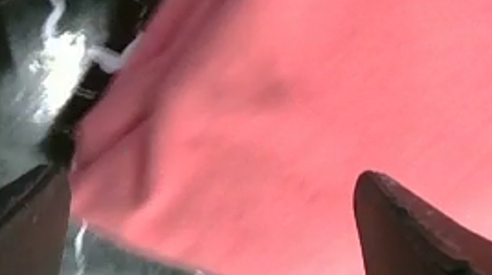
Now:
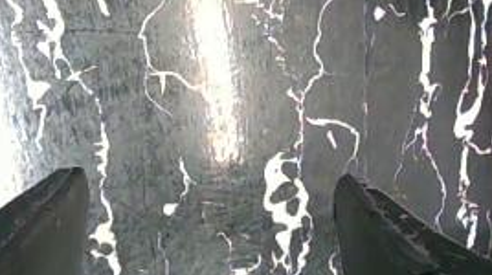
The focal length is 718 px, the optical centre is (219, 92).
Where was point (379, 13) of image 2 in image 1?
out of view
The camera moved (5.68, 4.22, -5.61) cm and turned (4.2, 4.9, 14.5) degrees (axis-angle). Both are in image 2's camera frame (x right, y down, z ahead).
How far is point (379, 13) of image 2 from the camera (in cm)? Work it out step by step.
Match in image 1: out of view, so can't triangulate
Depth ~ 34.4 cm
